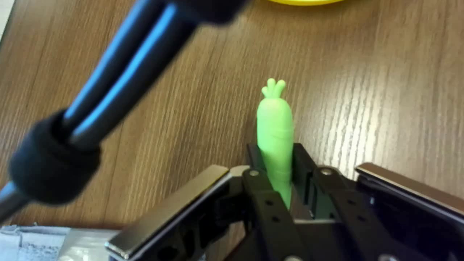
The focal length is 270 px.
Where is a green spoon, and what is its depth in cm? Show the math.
Location: (274, 119)
Edges: (257, 144), (293, 143)
Size in pixels = √((293 - 257)² + (144 - 143)²) = 36 px
Physical size ≈ 2.2 cm
Depth = focal length × physical size / size in pixels = 270 × 2.2 / 36 = 16.5 cm
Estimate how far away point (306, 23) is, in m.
0.216
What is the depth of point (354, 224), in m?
0.084
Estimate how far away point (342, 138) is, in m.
0.195
